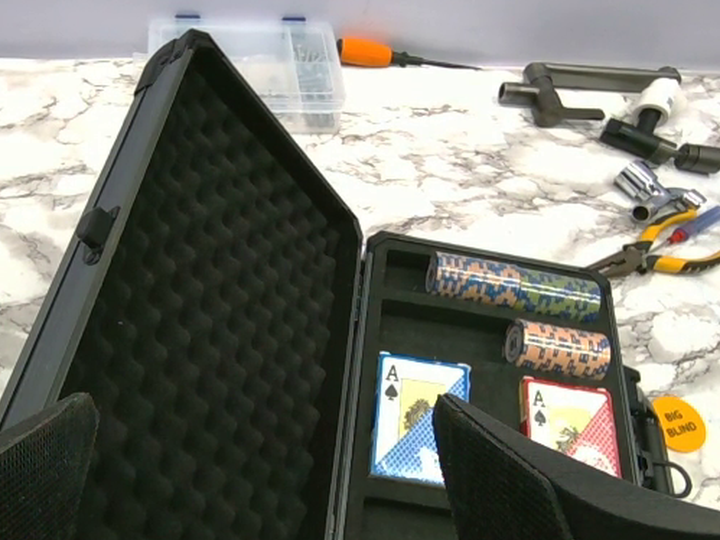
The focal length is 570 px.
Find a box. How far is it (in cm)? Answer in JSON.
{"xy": [286, 59], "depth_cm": 61.3}
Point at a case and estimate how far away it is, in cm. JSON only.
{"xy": [221, 314], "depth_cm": 34.5}
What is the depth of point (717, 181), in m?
0.62
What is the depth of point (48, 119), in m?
0.58
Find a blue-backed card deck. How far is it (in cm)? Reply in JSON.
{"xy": [410, 381], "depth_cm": 40.4}
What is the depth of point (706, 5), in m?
0.65
